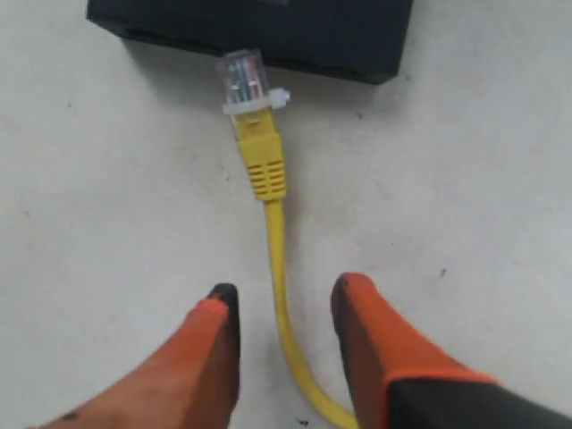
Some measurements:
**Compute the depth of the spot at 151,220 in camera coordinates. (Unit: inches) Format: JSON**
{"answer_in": 5.8}

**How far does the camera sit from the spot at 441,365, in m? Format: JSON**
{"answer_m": 0.074}

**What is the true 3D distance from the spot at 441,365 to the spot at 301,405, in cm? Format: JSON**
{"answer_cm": 9.5}

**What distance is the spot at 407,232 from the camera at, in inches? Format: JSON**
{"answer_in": 5.8}

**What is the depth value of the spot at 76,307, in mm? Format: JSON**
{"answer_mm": 153}

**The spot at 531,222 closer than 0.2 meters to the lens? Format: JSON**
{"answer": true}

